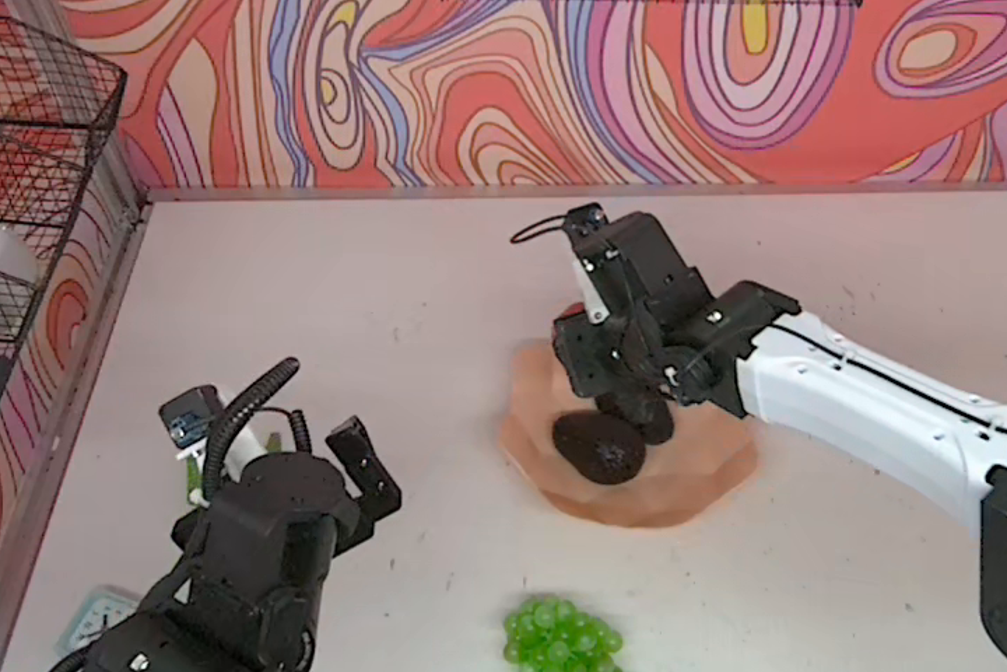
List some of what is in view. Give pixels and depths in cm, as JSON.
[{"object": "green grape bunch", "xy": [554, 643], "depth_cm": 83.5}]
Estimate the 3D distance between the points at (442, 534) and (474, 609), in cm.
7.9
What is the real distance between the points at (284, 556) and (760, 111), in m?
0.833
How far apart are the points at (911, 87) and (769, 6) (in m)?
0.203
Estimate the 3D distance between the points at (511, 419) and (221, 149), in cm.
51.8
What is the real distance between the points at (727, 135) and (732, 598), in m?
0.562
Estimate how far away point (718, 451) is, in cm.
98.5
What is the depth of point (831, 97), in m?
1.190
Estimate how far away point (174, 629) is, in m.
0.535
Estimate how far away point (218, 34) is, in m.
1.103
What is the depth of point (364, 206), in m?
1.248
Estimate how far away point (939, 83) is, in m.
1.178
